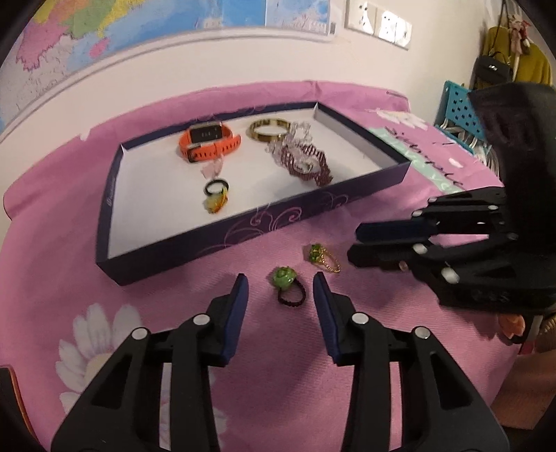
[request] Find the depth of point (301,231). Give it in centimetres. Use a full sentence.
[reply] Point (301,231) has a depth from the camera of 16.5 cm.
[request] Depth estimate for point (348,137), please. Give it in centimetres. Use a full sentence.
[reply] The depth of point (348,137) is 26.9 cm.
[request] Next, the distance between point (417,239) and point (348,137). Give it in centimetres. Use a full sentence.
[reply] The straight-line distance between point (417,239) and point (348,137) is 20.8 cm.
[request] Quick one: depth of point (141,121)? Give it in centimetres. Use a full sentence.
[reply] In this image, the depth of point (141,121) is roughly 26.0 cm.
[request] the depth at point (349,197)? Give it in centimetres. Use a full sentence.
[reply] From where the picture was taken, point (349,197) is about 18.1 cm away.
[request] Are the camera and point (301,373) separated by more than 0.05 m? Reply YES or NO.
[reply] YES.
